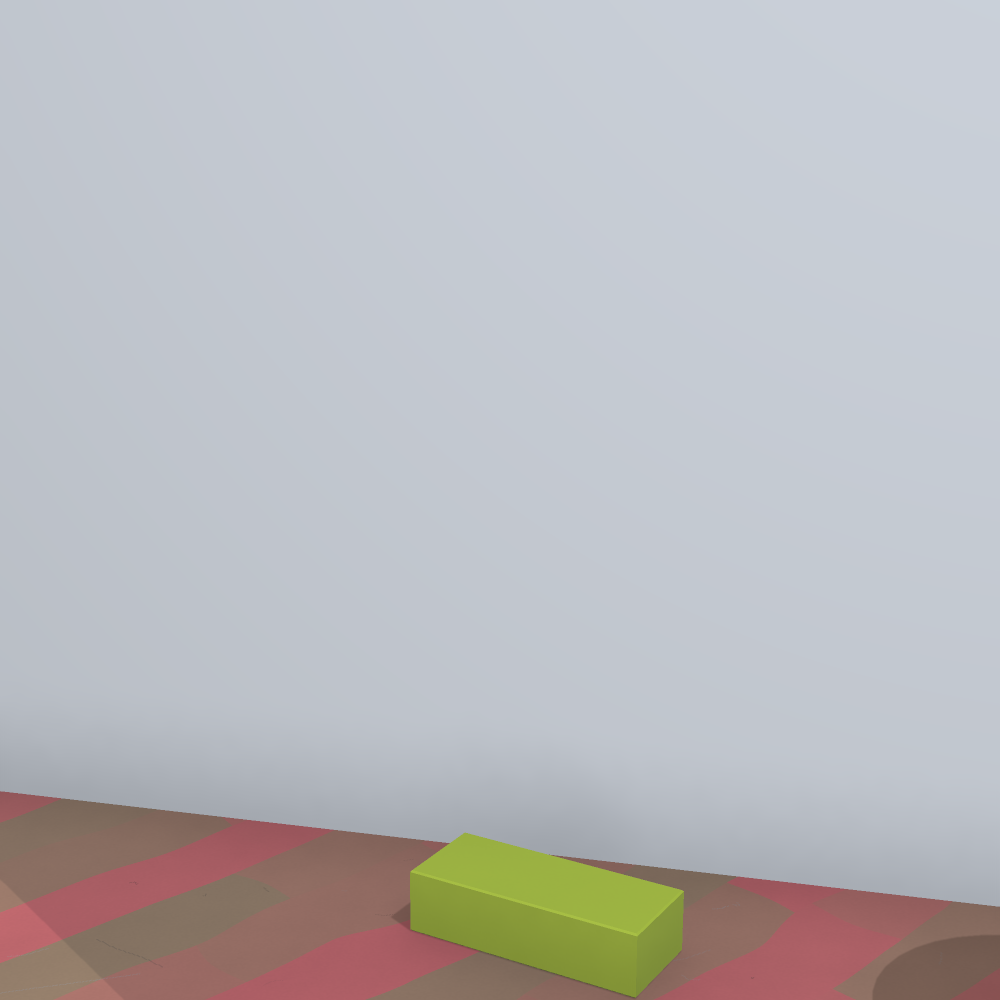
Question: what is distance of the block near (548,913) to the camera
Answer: about 441 mm

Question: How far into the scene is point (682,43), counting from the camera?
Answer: about 444 mm

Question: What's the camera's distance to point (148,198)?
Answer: about 490 mm

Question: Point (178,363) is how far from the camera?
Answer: about 500 mm

